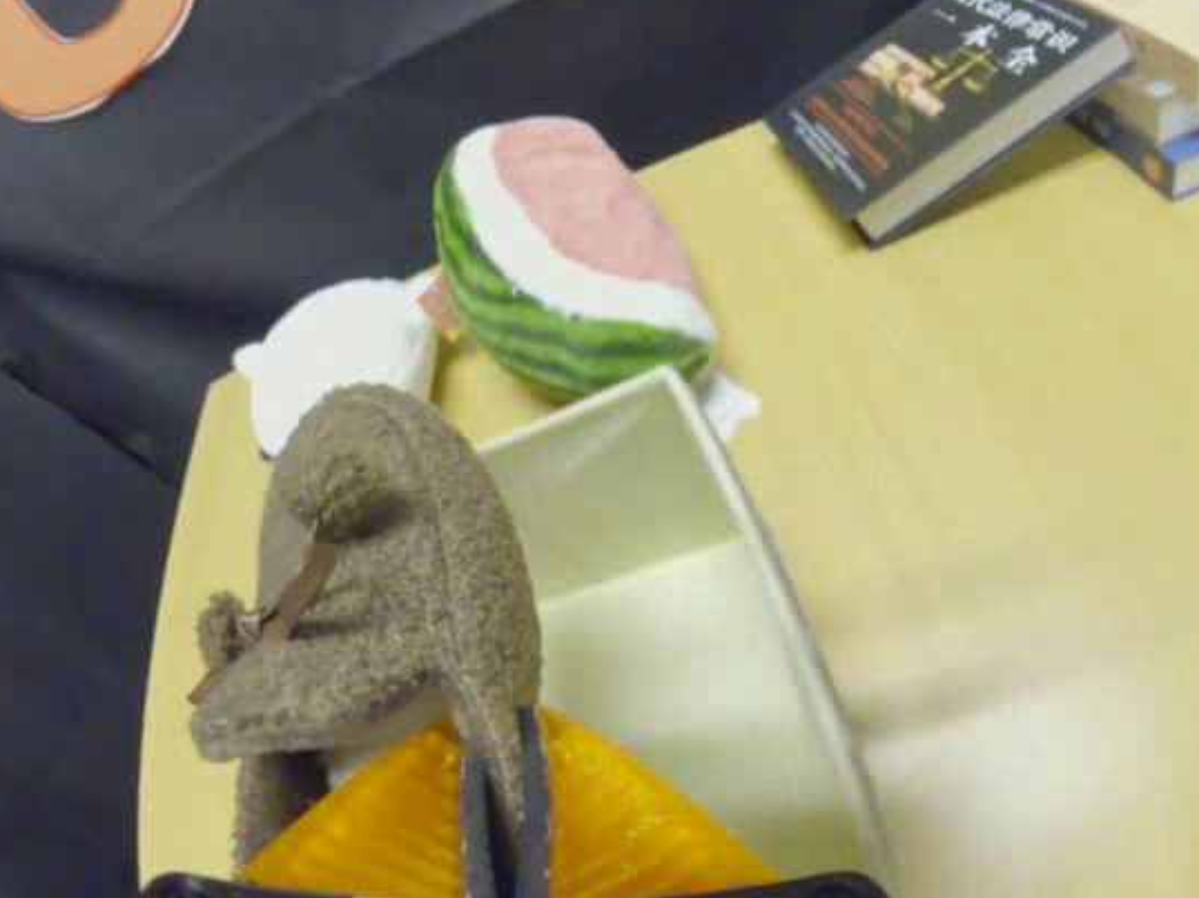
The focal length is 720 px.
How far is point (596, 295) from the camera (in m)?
0.39
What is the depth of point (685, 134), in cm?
70.2
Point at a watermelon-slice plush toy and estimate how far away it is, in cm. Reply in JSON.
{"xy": [567, 268], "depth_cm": 39.3}
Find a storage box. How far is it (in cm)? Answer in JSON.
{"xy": [685, 669], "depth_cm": 31.7}
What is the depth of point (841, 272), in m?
0.46
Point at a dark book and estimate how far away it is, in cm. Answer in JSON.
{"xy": [992, 56], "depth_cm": 37.3}
